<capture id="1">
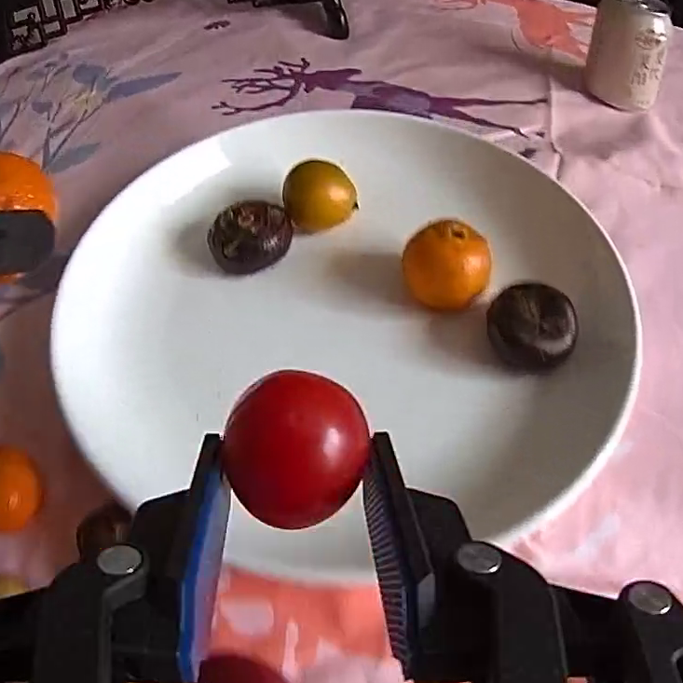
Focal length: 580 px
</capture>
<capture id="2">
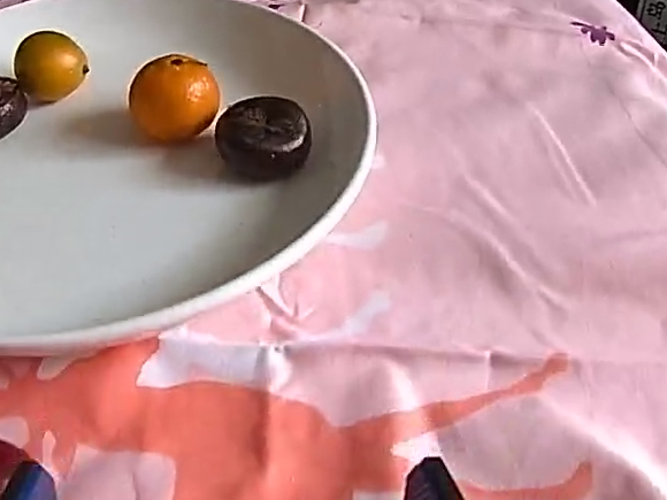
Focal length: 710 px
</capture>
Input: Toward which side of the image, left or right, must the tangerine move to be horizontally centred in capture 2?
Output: Right.
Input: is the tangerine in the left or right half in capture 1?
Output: Right.
